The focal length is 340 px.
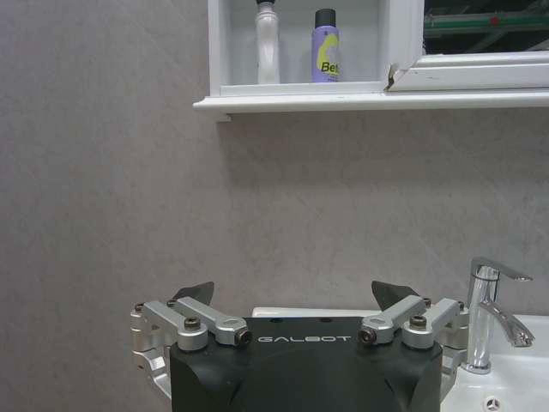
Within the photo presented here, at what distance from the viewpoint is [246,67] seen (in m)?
0.62

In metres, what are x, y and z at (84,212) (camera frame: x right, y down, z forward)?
(-0.394, 0.004, 0.688)

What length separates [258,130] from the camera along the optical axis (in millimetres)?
631

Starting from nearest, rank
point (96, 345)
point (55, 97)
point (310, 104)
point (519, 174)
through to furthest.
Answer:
point (310, 104)
point (519, 174)
point (55, 97)
point (96, 345)

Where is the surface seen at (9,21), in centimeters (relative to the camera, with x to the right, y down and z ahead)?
(-52.0, -37.0, 65.2)

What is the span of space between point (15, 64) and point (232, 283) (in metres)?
0.61

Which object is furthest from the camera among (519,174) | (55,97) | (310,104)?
(55,97)

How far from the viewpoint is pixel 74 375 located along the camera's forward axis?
29.15 inches

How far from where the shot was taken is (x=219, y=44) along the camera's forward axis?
52.7 centimetres

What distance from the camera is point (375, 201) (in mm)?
625

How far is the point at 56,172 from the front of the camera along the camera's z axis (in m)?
0.68

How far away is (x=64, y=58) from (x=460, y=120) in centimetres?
75.6

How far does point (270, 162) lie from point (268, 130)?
2.33 inches

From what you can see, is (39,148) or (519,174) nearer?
(519,174)

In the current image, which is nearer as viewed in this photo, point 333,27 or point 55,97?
point 333,27

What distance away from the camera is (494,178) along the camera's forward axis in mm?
599

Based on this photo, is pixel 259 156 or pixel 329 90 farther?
pixel 259 156

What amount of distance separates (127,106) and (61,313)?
0.47 metres

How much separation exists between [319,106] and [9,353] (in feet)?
2.79

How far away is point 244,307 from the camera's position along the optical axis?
678mm

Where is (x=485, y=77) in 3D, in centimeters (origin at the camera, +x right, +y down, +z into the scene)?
(29.8, -19.0, 47.5)

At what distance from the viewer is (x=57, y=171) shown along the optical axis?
68.2 centimetres

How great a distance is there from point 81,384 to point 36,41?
72.7 centimetres
